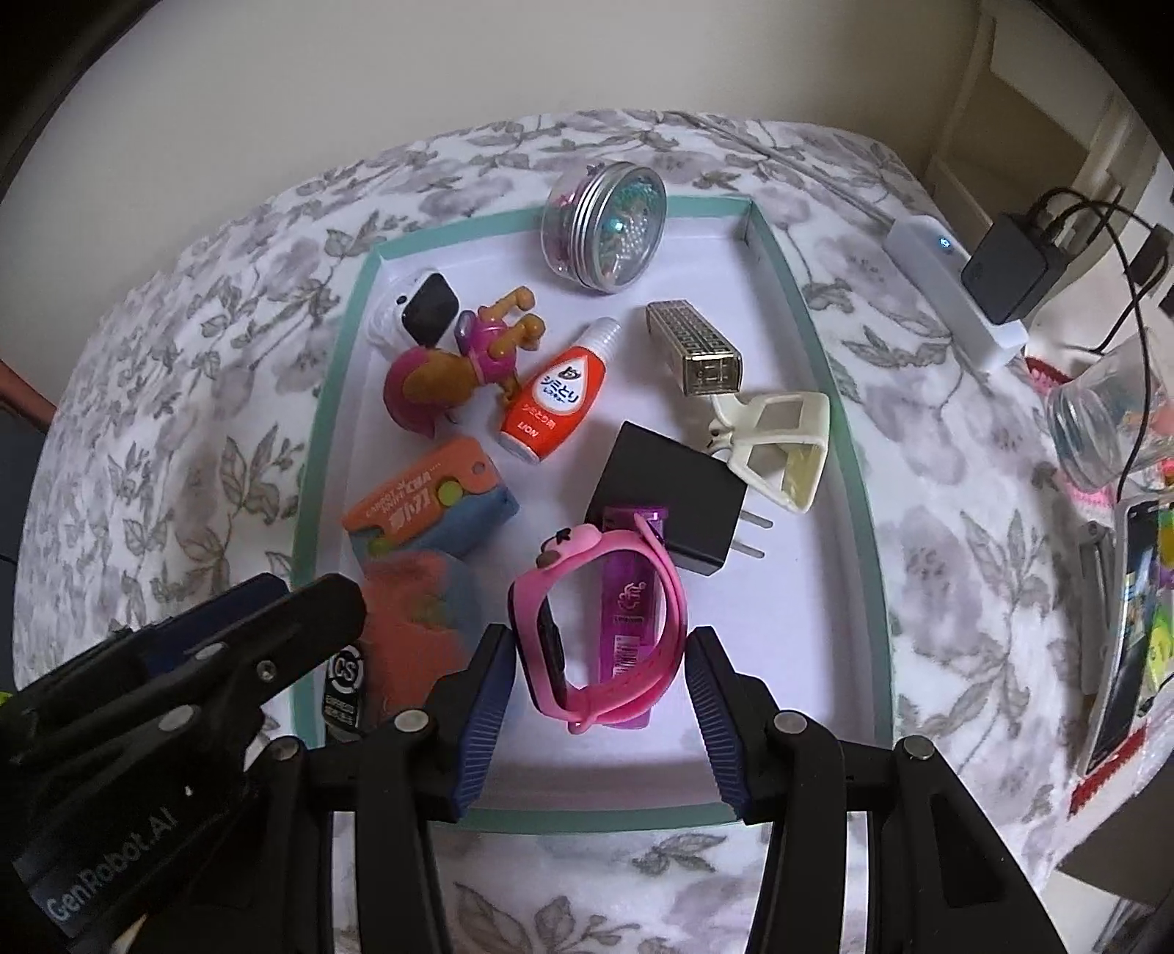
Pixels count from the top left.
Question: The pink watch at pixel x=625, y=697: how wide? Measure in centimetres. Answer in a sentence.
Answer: For the pink watch at pixel x=625, y=697, the width is 4.7 cm.

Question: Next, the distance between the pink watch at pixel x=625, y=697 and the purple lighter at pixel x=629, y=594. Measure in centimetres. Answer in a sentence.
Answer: The segment joining the pink watch at pixel x=625, y=697 and the purple lighter at pixel x=629, y=594 has a length of 3.3 cm.

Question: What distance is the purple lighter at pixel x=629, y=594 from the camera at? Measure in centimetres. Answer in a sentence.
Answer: The photo places the purple lighter at pixel x=629, y=594 at a depth of 14.1 cm.

